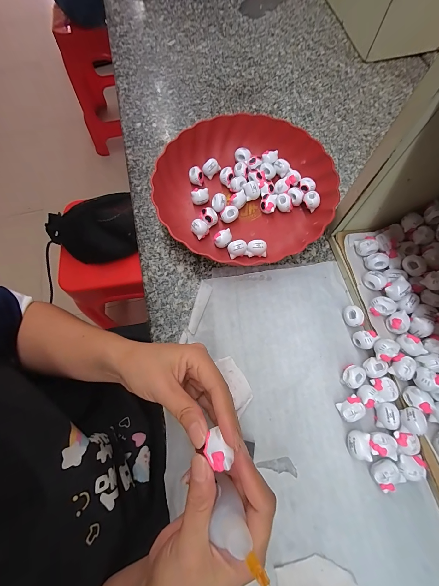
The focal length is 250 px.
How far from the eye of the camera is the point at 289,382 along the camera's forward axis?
28.2 centimetres

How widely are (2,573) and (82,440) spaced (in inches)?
3.29

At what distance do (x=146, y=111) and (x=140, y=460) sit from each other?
1.843 feet

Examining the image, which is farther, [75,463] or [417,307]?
[417,307]

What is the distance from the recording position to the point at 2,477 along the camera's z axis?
17.5cm

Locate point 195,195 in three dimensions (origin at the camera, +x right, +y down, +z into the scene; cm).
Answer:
(-3.4, -14.1, 35.5)

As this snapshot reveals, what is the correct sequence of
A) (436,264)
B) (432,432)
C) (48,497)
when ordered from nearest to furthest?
1. (48,497)
2. (432,432)
3. (436,264)

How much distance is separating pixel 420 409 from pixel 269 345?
0.159m

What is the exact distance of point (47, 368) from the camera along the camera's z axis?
27.0cm

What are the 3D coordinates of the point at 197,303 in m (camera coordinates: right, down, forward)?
(-0.027, 0.013, 0.314)

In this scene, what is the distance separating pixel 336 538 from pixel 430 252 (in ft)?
1.027

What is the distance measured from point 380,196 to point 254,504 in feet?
0.996

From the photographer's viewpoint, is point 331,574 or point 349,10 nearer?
point 331,574

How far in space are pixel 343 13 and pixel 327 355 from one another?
0.900 metres

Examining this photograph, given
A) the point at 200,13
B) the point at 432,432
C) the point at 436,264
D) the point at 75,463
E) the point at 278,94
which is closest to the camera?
the point at 75,463

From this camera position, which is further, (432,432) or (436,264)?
(436,264)

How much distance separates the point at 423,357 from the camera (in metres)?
0.264

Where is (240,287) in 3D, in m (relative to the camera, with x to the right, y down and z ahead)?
(0.027, -0.007, 0.324)

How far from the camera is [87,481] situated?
0.228 m

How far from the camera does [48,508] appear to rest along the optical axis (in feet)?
0.644

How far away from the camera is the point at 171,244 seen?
352 millimetres

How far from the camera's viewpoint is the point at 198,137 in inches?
14.62

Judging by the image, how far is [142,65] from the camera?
50.3cm
